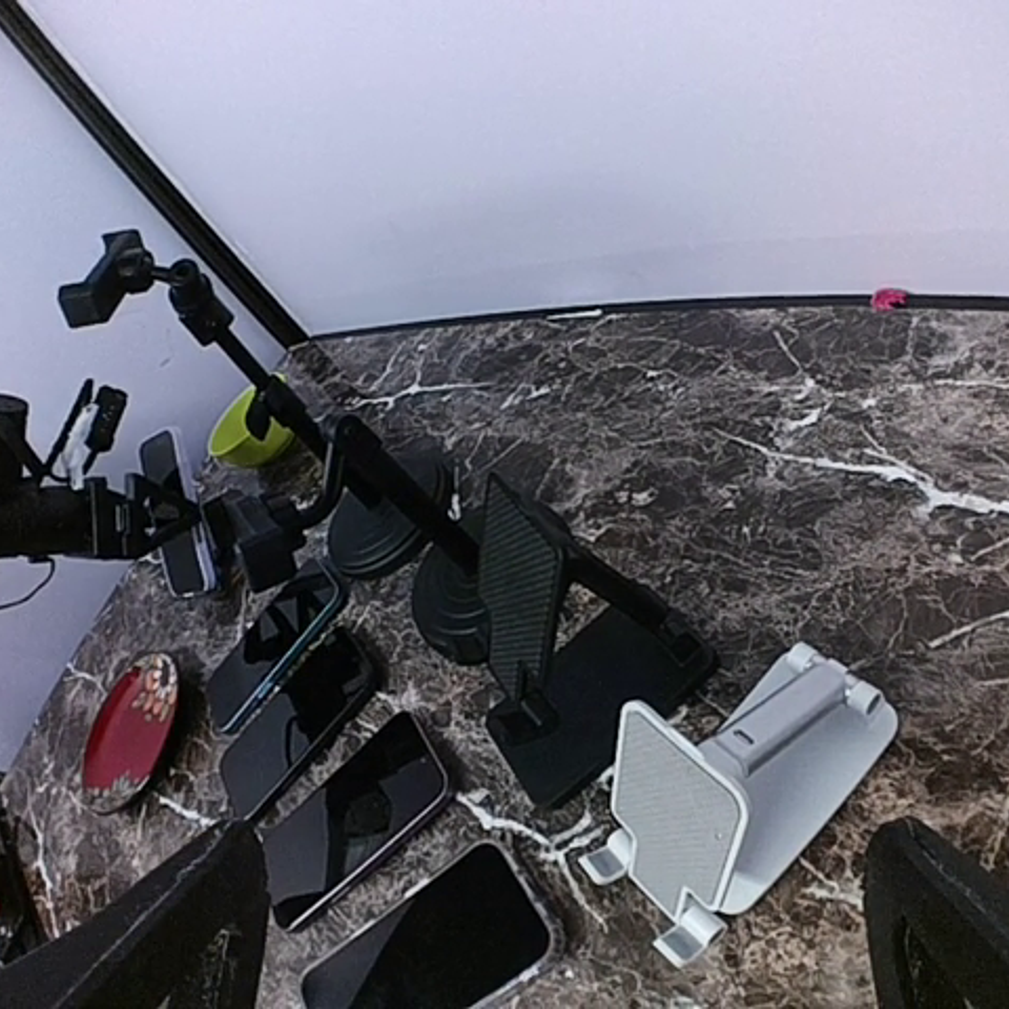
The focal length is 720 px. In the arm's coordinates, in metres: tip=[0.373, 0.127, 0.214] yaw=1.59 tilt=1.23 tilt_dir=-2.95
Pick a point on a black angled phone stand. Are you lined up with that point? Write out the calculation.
Black angled phone stand: pixel (524, 589)
Where the gripper would land if lowered straight down: (808, 963)
Offset right in the image ≈ -0.069 m
Offset up in the image ≈ 0.140 m
Image right, in the arm's axes = (cos(yaw), sin(yaw)) = (cos(1.59), sin(1.59)) = (-0.019, 1.000)
Image up, in the arm's axes = (-sin(yaw), cos(yaw)) = (-1.000, -0.019)
Move = offset right × image right + offset up × image up = -0.069 × (-0.019, 1.000) + 0.140 × (-1.000, -0.019) = (-0.139, -0.072) m
Goal = tip + move = (0.373, 0.127) + (-0.139, -0.072) = (0.234, 0.055) m
Length of the move = √((-0.139)² + (-0.072)²) = 0.157 m
Lined up (within 0.02 m)? 0.157 ≥ 0.02, so no
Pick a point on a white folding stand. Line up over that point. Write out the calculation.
White folding stand: pixel (715, 814)
Where the gripper would land if lowered straight down: (808, 963)
Offset right in the image ≈ -0.013 m
Offset up in the image ≈ 0.048 m
Image right, in the arm's axes = (cos(yaw), sin(yaw)) = (cos(1.59), sin(1.59)) = (-0.019, 1.000)
Image up, in the arm's axes = (-sin(yaw), cos(yaw)) = (-1.000, -0.019)
Move = offset right × image right + offset up × image up = -0.013 × (-0.019, 1.000) + 0.048 × (-1.000, -0.019) = (-0.048, -0.014) m
Goal = tip + move = (0.373, 0.127) + (-0.048, -0.014) = (0.325, 0.113) m
Length of the move = √((-0.048)² + (-0.014)²) = 0.050 m
Lined up already (within 0.02 m)? 0.050 ≥ 0.02, so no
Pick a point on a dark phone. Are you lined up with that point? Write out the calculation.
Dark phone: pixel (394, 787)
Where the gripper would land if lowered straight down: (808, 963)
Offset right in the image ≈ -0.208 m
Offset up in the image ≈ 0.113 m
Image right, in the arm's axes = (cos(yaw), sin(yaw)) = (cos(1.59), sin(1.59)) = (-0.019, 1.000)
Image up, in the arm's axes = (-sin(yaw), cos(yaw)) = (-1.000, -0.019)
Move = offset right × image right + offset up × image up = -0.208 × (-0.019, 1.000) + 0.113 × (-1.000, -0.019) = (-0.109, -0.210) m
Goal = tip + move = (0.373, 0.127) + (-0.109, -0.210) = (0.264, -0.083) m
Length of the move = √((-0.109)² + (-0.210)²) = 0.237 m
Lined up (within 0.02 m)? 0.237 ≥ 0.02, so no
